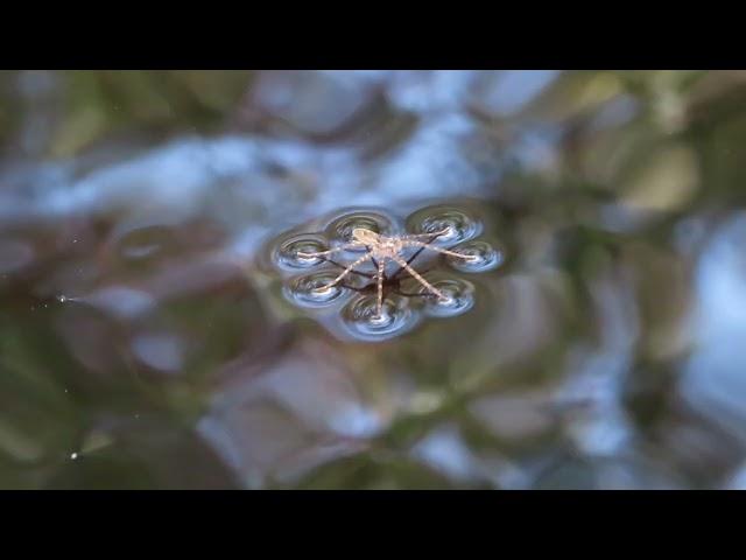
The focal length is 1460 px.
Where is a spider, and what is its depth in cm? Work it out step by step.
Pixel: (384, 256)
Edges: (300, 256), (477, 258)
Apparent size = √((477 - 300)² + (258 - 256)²) = 177 px
Real size ≈ 3.0 cm
Depth = focal length · real size / apparent size = 1460 · 3.0 / 177 = 24.7 cm
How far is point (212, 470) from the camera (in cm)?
21.5
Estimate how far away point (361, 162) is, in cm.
26.3
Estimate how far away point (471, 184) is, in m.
0.26
